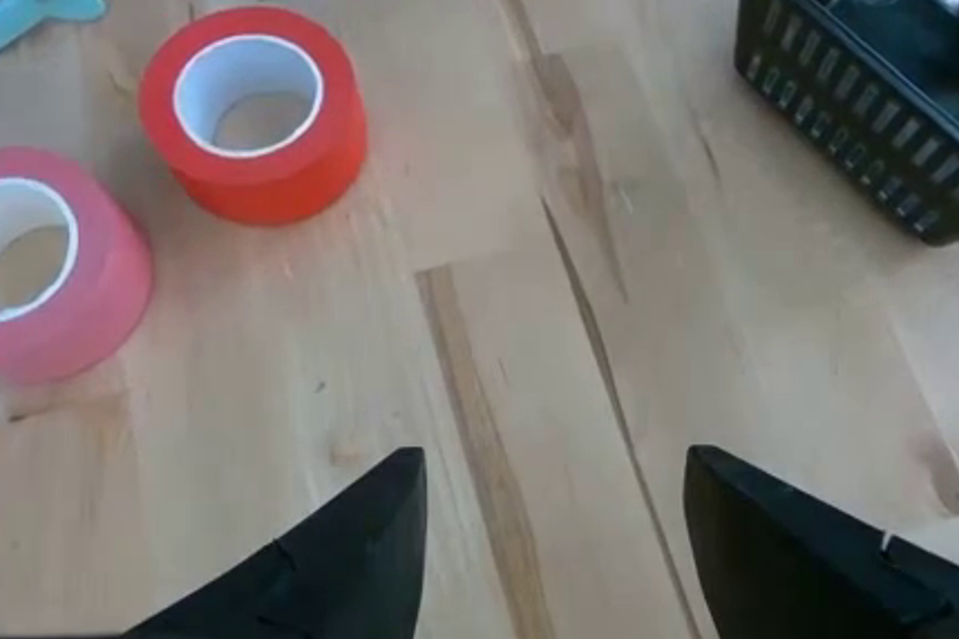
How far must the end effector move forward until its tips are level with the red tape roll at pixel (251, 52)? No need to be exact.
5 in
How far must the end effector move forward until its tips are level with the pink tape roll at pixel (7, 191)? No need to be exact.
4 in
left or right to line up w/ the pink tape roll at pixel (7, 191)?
Left
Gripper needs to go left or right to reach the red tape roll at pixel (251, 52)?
Left
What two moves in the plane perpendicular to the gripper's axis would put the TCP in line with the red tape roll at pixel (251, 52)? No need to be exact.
Left by 3 in, then up by 3 in
